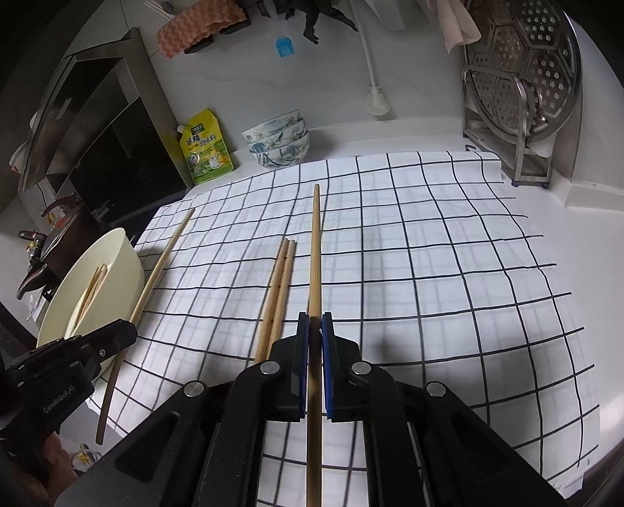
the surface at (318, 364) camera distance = 10.1 centimeters
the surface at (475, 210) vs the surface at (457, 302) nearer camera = the surface at (457, 302)
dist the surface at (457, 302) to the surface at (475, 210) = 13.5 centimeters
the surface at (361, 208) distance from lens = 28.4 centimeters
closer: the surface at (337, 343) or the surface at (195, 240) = the surface at (337, 343)
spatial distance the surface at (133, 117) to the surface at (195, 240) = 40.0 centimeters
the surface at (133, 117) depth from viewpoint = 36.5 centimeters
